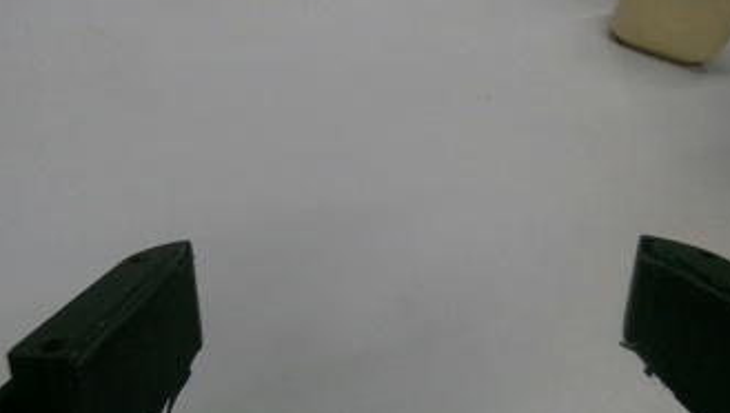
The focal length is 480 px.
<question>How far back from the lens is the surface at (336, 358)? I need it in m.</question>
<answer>around 0.163 meters</answer>
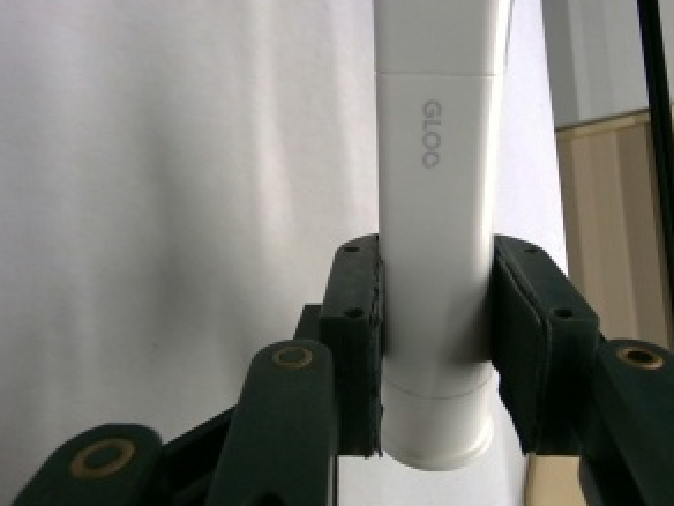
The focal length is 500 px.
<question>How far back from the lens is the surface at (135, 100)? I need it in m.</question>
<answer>around 0.104 meters</answer>
